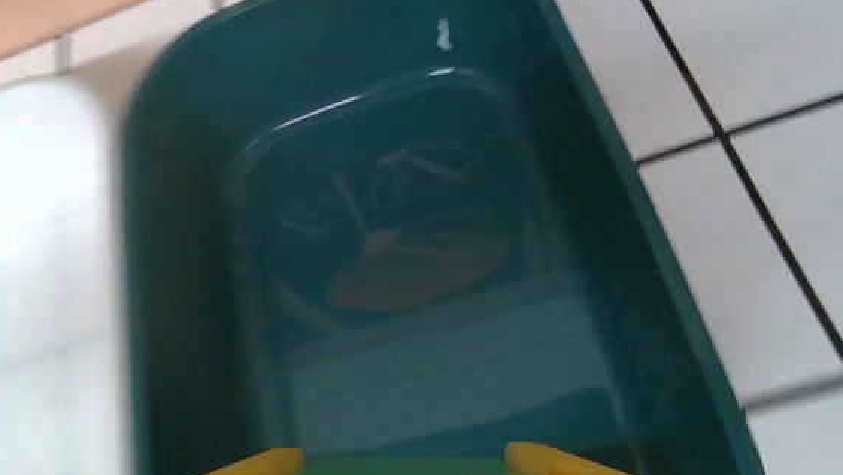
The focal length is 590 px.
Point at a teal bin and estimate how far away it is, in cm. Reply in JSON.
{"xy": [400, 253], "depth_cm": 24.5}
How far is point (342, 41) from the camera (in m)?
0.244
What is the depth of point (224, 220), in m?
0.262
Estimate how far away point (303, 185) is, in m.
0.266
